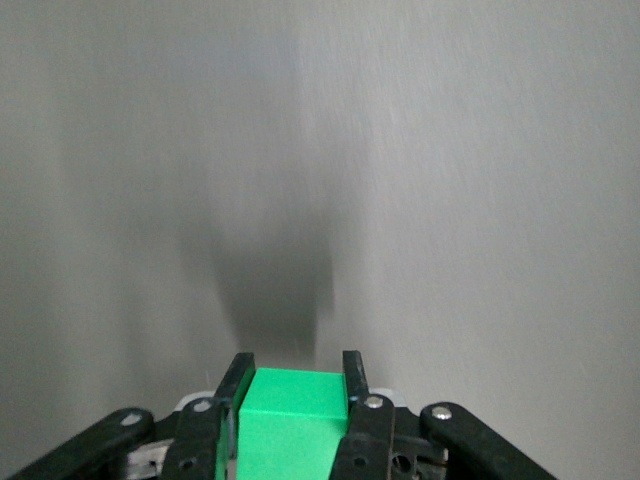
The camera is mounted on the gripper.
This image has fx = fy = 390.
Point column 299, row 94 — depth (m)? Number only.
0.175

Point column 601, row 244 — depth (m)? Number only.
0.186

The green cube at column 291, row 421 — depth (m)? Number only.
0.118

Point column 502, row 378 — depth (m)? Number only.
0.195

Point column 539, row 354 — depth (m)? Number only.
0.193

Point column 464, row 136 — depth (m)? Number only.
0.178

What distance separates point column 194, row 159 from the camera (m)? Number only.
0.178

